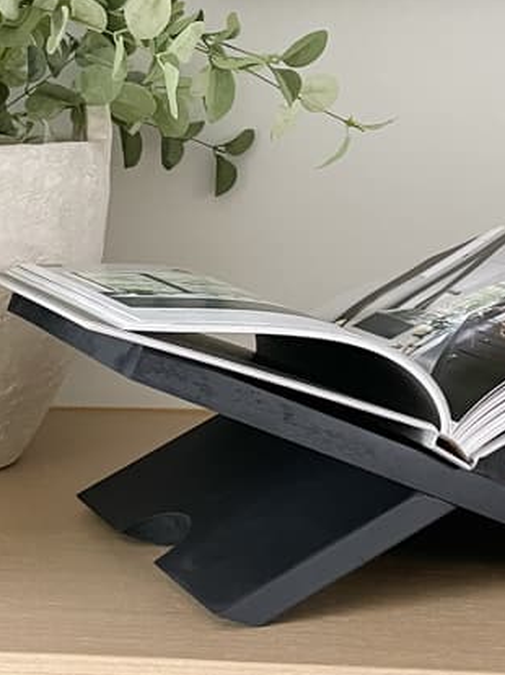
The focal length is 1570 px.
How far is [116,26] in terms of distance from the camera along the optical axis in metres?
0.99

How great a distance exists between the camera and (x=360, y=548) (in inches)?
28.5

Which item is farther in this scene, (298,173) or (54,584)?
(298,173)

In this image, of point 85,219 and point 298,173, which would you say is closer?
point 85,219

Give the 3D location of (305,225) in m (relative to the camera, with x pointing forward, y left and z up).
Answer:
(1.19, -0.04, 0.08)

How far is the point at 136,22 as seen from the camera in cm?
87

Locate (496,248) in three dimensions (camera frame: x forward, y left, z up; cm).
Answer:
(97, -15, 5)

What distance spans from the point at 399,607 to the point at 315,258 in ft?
1.58

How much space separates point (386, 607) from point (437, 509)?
54 millimetres

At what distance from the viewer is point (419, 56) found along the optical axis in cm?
116

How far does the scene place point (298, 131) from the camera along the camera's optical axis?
3.87 feet

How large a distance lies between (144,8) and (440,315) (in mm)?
240

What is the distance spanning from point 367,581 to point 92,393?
0.48 m

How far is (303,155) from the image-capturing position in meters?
1.18

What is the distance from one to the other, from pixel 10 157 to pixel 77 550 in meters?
0.23

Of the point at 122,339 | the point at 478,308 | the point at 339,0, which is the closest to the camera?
the point at 122,339

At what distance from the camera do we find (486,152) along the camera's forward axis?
1163mm

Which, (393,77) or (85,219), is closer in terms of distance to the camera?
(85,219)

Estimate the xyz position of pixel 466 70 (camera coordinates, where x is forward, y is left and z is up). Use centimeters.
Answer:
(115, -16, 20)

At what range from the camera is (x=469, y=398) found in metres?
0.78

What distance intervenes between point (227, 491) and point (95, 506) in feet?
0.30

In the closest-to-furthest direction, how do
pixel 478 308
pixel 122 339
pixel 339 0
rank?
pixel 122 339 < pixel 478 308 < pixel 339 0

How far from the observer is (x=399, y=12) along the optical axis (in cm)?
115
